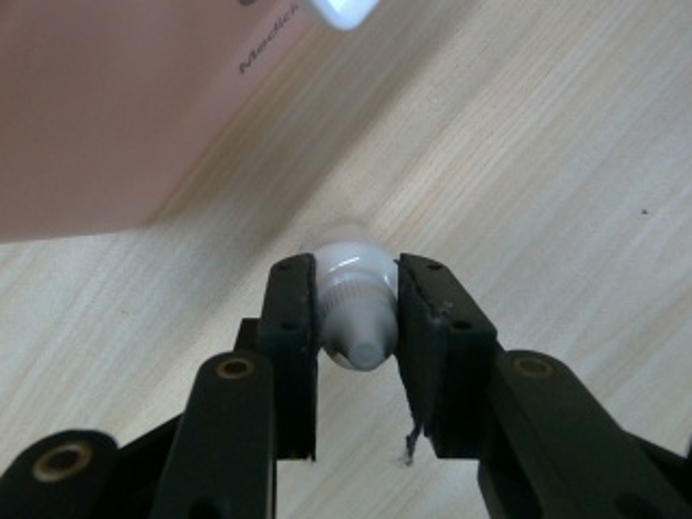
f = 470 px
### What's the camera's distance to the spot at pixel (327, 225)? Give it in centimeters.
The camera is 17.9 centimeters from the spot at pixel (327, 225).

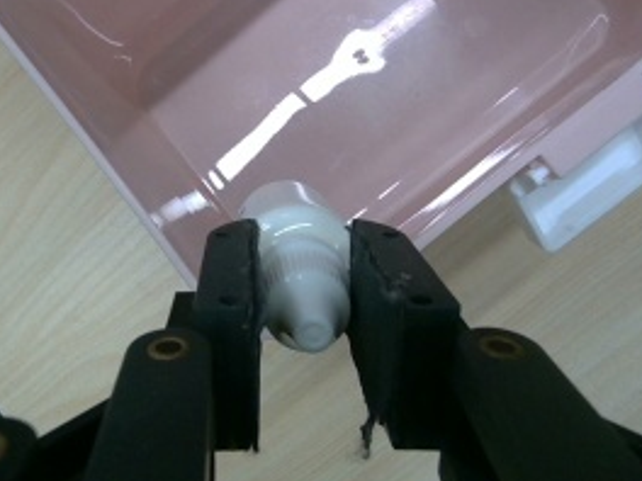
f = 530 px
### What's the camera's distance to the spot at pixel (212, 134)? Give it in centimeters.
The camera is 26.8 centimeters from the spot at pixel (212, 134).

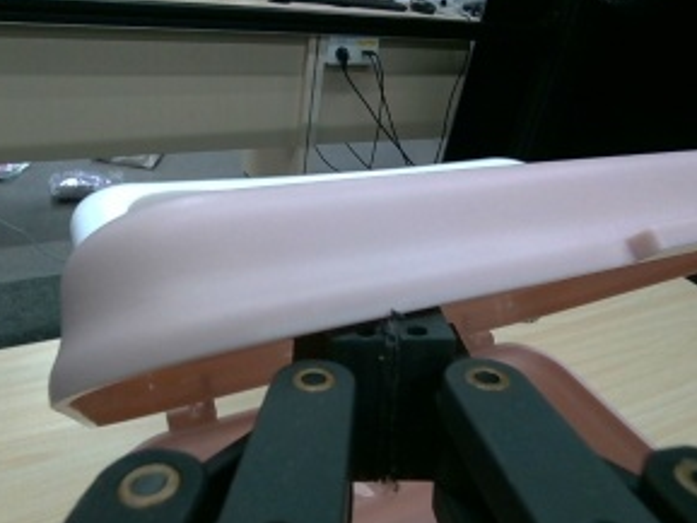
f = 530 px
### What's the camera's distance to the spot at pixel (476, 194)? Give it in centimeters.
The camera is 10.2 centimeters from the spot at pixel (476, 194).

